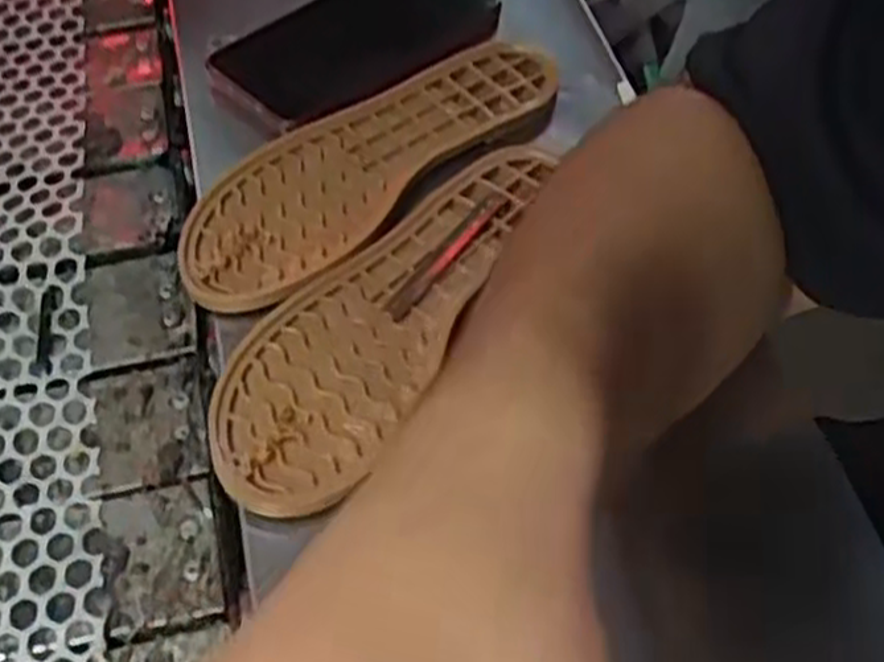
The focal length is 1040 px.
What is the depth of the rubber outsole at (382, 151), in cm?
54.2
